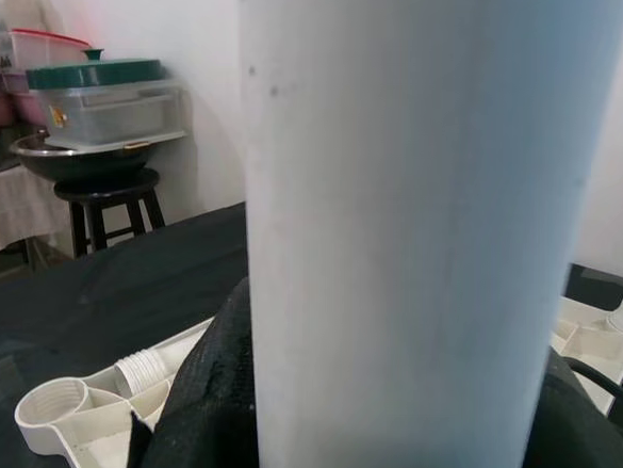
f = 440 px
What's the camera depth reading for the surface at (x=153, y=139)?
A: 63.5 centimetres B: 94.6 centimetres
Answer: B
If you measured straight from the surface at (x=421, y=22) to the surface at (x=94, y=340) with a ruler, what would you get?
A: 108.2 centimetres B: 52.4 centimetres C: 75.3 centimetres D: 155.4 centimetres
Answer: B
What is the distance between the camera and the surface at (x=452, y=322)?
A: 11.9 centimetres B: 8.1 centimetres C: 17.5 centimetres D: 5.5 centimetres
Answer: D
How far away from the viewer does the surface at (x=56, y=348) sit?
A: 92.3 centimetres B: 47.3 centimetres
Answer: B
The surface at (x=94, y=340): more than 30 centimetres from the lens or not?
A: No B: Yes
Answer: B
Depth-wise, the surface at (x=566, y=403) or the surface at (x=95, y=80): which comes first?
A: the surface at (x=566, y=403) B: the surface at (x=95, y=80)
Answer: A
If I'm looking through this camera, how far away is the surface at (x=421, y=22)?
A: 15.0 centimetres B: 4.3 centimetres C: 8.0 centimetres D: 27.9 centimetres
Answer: B
